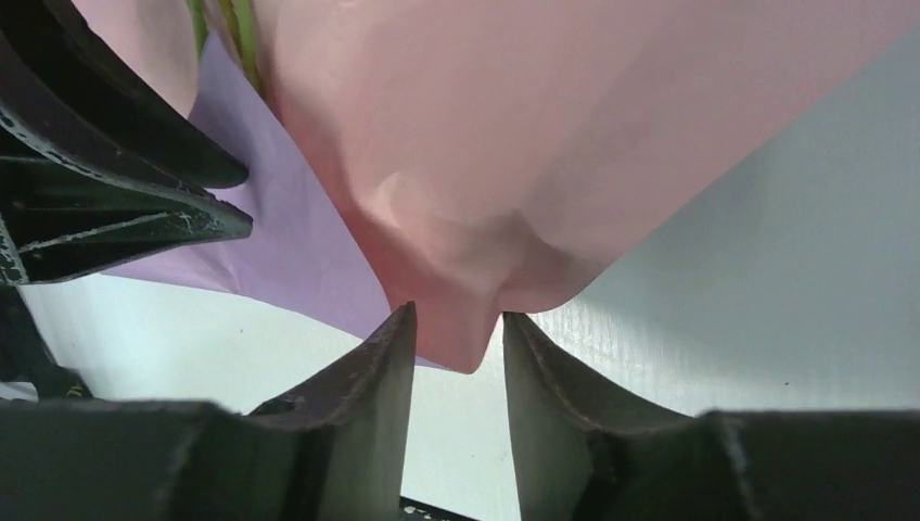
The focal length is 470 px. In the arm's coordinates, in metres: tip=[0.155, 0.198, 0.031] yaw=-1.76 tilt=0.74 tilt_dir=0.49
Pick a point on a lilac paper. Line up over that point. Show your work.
Lilac paper: pixel (298, 266)
Spot straight below the gripper: (489, 290)
Gap right in the picture ≈ -0.097 m
Gap up in the picture ≈ -0.008 m (measured parallel to the ground, though from here the point appears above the landing spot)
Picture right, in the arm's axes = (cos(yaw), sin(yaw)) = (cos(-1.76), sin(-1.76)) = (-0.188, -0.982)
Picture up, in the arm's axes = (-sin(yaw), cos(yaw)) = (0.982, -0.188)
Move = gap right × picture right + gap up × picture up = -0.097 × (-0.188, -0.982) + (-0.008) × (0.982, -0.188) = (0.010, 0.097) m
New position = tip + move = (0.155, 0.198) + (0.010, 0.097) = (0.165, 0.295) m
Length of the move = √(0.010² + 0.097²) = 0.098 m
Already lined up (within 0.02 m)? 0.098 ≥ 0.02, so no
